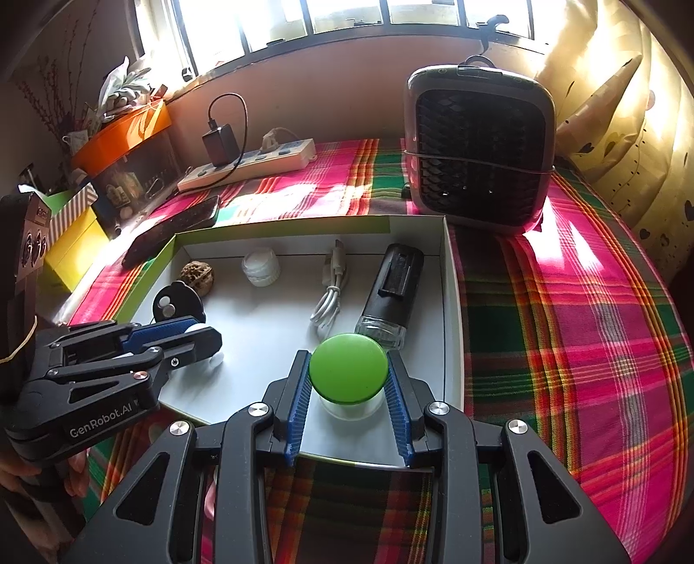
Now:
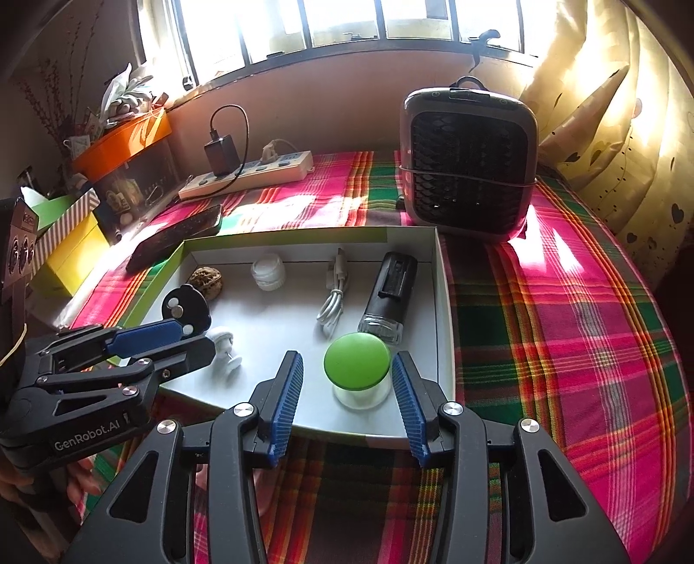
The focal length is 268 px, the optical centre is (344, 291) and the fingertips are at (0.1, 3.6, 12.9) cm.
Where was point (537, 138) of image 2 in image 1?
[554, 120]
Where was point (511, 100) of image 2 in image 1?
[525, 79]
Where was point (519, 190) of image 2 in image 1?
[536, 177]
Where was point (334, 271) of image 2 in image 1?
[331, 265]
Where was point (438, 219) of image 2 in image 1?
[447, 208]
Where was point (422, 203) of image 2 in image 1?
[430, 190]
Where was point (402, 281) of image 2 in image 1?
[406, 278]
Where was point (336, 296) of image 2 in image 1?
[332, 293]
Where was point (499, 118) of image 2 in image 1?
[513, 97]
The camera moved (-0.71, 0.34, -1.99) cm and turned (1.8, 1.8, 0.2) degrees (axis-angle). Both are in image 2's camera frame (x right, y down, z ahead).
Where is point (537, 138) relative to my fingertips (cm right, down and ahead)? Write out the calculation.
Same point in image 1: (554, 120)
Lens distortion: too large to triangulate
Estimated depth ≈ 13.7 cm
Right of the camera ≈ 14.5 cm
Down from the camera ≈ -11.5 cm
Offset = (right, down, depth) - fingertips = (14.5, -11.5, 13.7) - (0.1, 3.6, 12.9) = (14.4, -15.1, 0.8) cm
Would closing now pinch that exact spot? no
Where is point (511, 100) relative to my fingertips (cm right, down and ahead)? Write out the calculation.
Same point in image 1: (525, 79)
Lens distortion: too large to triangulate
Estimated depth ≈ 13.1 cm
Right of the camera ≈ 12.3 cm
Down from the camera ≈ -14.1 cm
Offset = (right, down, depth) - fingertips = (12.3, -14.1, 13.1) - (0.1, 3.6, 12.9) = (12.2, -17.7, 0.2) cm
Would closing now pinch that exact spot? no
